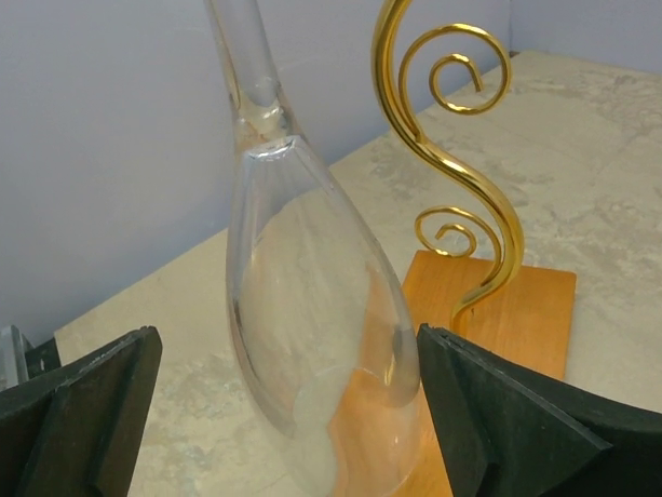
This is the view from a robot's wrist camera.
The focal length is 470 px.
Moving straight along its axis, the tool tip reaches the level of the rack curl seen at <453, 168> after 0.080 m.
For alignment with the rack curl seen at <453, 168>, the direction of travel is right.
